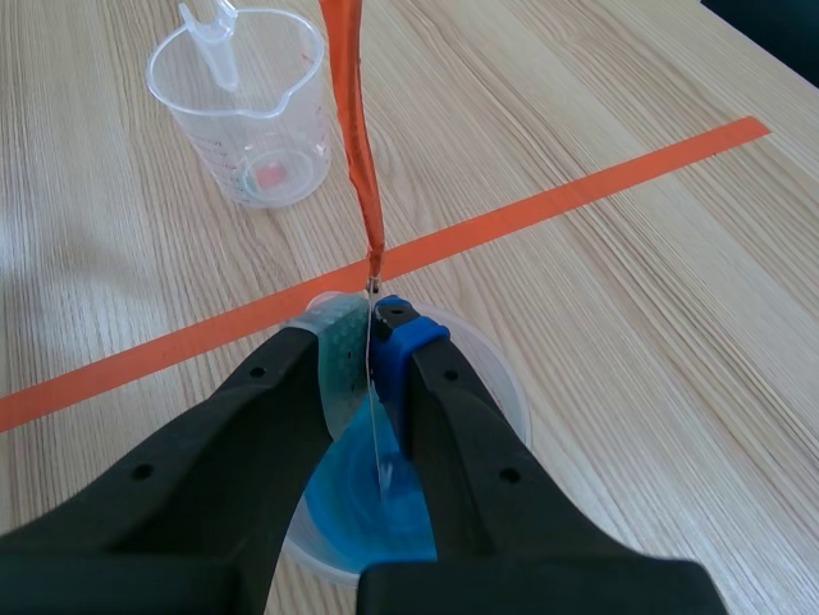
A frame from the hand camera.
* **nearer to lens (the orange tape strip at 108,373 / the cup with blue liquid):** The cup with blue liquid
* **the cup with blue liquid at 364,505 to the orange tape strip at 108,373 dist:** 16.1cm
